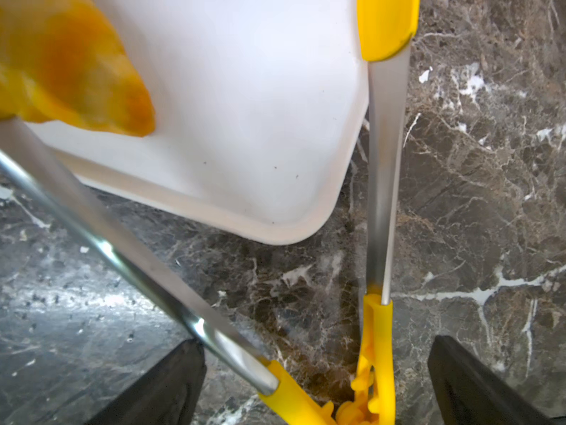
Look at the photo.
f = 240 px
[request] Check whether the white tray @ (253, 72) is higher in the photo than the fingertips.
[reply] yes
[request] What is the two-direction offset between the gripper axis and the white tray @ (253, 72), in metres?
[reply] 0.038 left, 0.094 up
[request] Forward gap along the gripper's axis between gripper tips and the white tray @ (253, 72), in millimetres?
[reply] 93
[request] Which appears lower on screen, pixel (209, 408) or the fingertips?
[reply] pixel (209, 408)
